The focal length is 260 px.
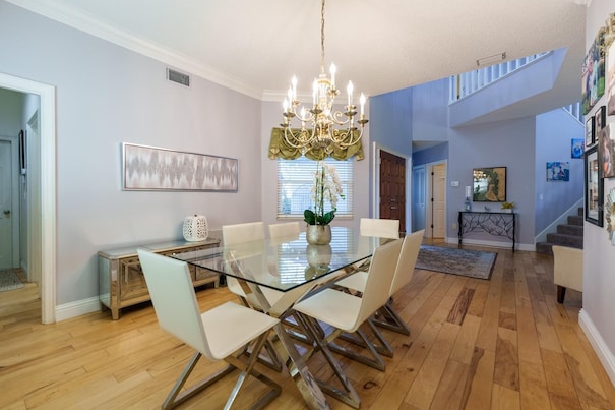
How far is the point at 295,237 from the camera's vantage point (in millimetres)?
2573

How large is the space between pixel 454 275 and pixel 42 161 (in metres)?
4.67

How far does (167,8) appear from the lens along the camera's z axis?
7.28 feet

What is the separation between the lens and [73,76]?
7.45 feet

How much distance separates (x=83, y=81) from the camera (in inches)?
91.5

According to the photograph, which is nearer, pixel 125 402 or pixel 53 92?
pixel 125 402

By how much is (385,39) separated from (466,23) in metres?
0.69

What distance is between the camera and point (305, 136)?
85.4 inches

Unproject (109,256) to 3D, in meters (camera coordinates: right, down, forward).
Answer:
(-1.71, 0.45, 2.24)

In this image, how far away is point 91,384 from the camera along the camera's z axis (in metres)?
1.49

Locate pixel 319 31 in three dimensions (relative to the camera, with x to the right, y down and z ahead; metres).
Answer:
(0.11, -1.66, 2.56)

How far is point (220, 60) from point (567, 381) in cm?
398

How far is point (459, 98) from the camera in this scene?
6.00 metres

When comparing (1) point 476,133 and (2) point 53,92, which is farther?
(1) point 476,133

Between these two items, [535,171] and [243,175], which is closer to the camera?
[243,175]

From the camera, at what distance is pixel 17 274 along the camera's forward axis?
344cm

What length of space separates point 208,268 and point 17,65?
2264mm

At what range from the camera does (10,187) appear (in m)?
3.64

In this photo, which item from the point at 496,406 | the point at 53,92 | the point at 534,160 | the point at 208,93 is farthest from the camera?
the point at 534,160

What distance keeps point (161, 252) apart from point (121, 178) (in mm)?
832

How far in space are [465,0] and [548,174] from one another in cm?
499

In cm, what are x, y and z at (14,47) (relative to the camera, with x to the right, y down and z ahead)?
(-226, -121, 200)

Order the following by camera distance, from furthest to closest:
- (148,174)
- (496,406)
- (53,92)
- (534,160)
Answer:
1. (534,160)
2. (148,174)
3. (53,92)
4. (496,406)
